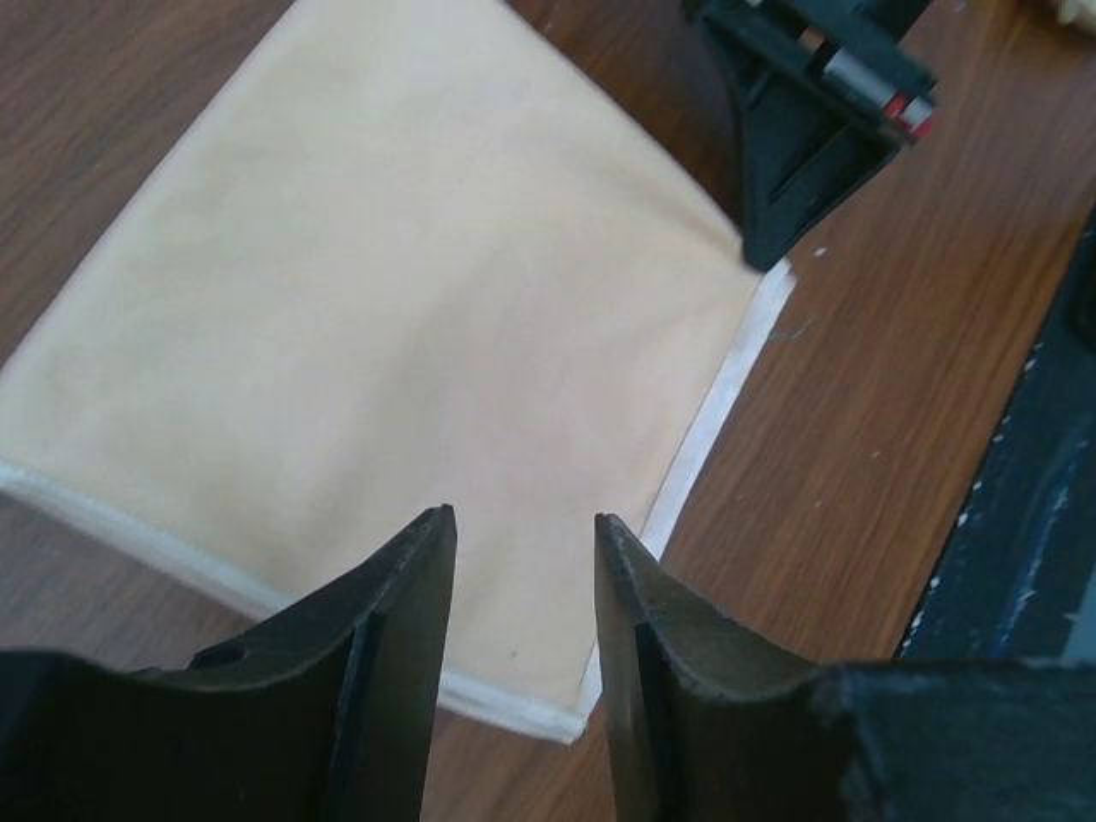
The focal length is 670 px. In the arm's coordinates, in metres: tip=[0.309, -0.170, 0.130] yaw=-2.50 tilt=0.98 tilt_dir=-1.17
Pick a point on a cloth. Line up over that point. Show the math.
Cloth: at (413, 278)
Going straight down, the gripper lands at: (432, 505)
Error right in the image ≈ -0.009 m
Error up in the image ≈ 0.089 m
Image right, in the arm's axes = (cos(yaw), sin(yaw)) = (cos(-2.50), sin(-2.50)) = (-0.801, -0.598)
Image up, in the arm's axes = (-sin(yaw), cos(yaw)) = (0.598, -0.801)
Move = error right × image right + error up × image up = -0.009 × (-0.801, -0.598) + 0.089 × (0.598, -0.801) = (0.060, -0.066) m
Target = tip + move = (0.309, -0.170) + (0.060, -0.066) = (0.369, -0.236) m
Length of the move = √(0.060² + (-0.066)²) = 0.089 m
Lined up before moving (within 0.02 m)? 0.089 ≥ 0.02, so no
